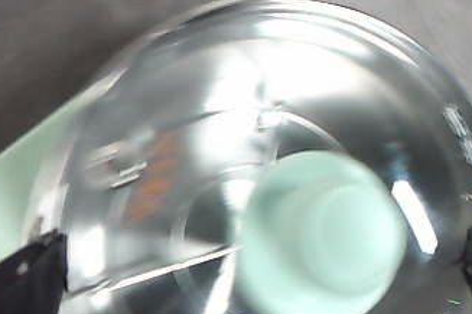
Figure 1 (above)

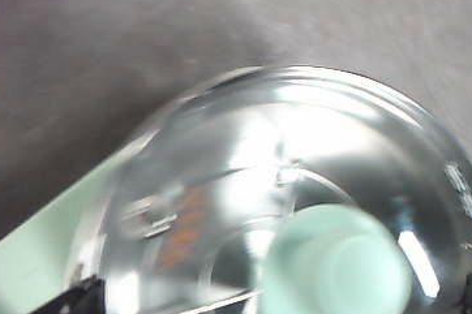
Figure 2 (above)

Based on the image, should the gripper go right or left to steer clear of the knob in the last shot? left
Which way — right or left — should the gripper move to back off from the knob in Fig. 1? left
